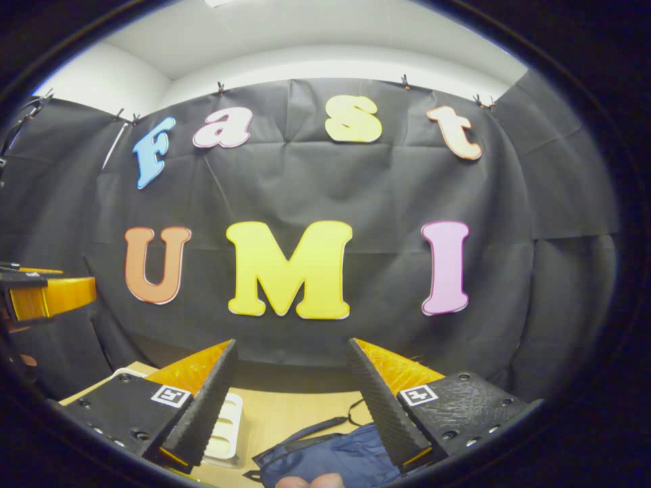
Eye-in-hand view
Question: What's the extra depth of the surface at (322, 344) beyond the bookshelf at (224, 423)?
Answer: Something like 30.8cm.

